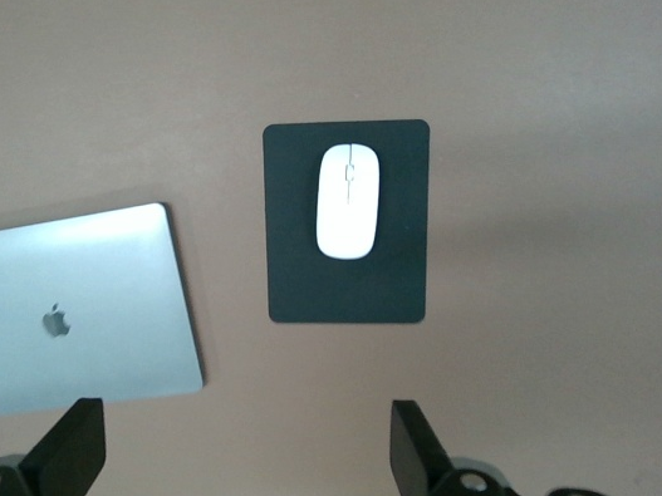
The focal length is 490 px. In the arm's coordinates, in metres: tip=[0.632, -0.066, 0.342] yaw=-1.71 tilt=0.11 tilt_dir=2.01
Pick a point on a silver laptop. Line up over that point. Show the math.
Silver laptop: pixel (60, 312)
Spot straight below the gripper: (298, 251)
Gap right in the picture ≈ -0.263 m
Gap up in the picture ≈ -0.065 m
Picture right, in the arm's axes = (cos(yaw), sin(yaw)) = (cos(-1.71), sin(-1.71)) = (-0.139, -0.990)
Picture up, in the arm's axes = (-sin(yaw), cos(yaw)) = (0.990, -0.139)
Move = gap right · picture right + gap up · picture up = -0.263 · (-0.139, -0.990) + (-0.065) · (0.990, -0.139) = (-0.028, 0.269) m
Goal = tip + move = (0.632, -0.066) + (-0.028, 0.269) = (0.604, 0.203) m
Length of the move = √((-0.028)² + 0.269²) = 0.270 m
Lined up to begin with (within 0.02 m)? 0.270 ≥ 0.02, so no
